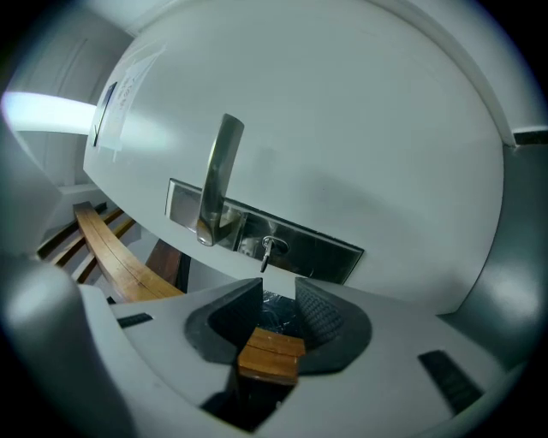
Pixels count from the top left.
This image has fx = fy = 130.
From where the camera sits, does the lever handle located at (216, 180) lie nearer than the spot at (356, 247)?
yes
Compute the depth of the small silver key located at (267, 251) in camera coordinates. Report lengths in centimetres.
about 15.9 centimetres
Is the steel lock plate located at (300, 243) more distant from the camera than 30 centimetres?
no
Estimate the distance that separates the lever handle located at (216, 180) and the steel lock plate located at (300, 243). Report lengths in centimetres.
about 11.8 centimetres
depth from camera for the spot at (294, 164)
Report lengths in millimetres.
about 148 millimetres
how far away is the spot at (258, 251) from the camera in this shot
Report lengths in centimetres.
about 16.7 centimetres
